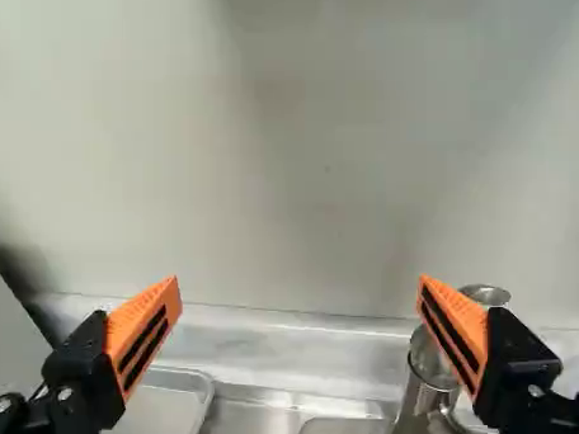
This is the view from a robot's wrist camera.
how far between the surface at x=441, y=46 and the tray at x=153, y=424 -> Approximately 52 centimeters.
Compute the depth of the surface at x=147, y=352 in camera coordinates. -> Approximately 15 centimeters.
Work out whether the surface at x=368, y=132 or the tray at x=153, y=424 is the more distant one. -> The tray at x=153, y=424.
